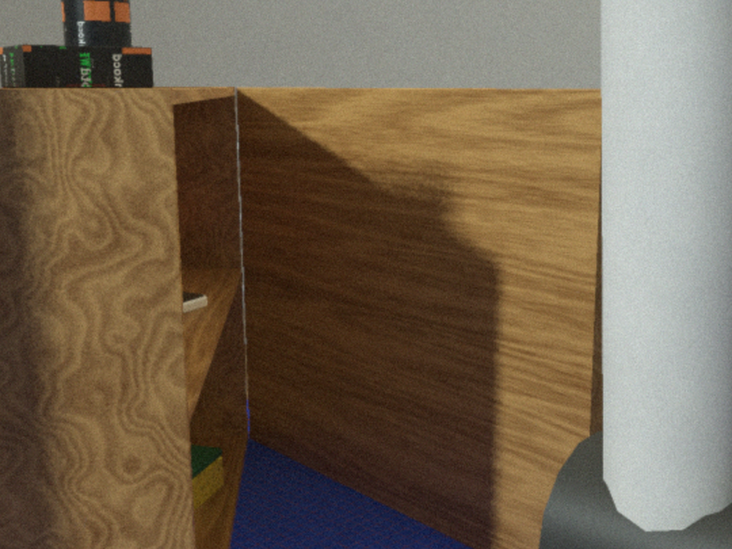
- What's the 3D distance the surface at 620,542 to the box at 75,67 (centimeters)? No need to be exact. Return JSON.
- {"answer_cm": 49}
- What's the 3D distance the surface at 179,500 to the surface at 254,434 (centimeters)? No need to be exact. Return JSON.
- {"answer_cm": 39}
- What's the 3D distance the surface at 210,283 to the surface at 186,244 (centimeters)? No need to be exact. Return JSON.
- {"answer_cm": 7}
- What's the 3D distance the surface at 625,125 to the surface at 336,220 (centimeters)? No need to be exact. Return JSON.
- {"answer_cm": 48}
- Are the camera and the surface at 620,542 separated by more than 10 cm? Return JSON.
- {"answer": true}
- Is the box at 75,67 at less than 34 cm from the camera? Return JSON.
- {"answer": false}
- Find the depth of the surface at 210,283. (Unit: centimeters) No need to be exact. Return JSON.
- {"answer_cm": 76}
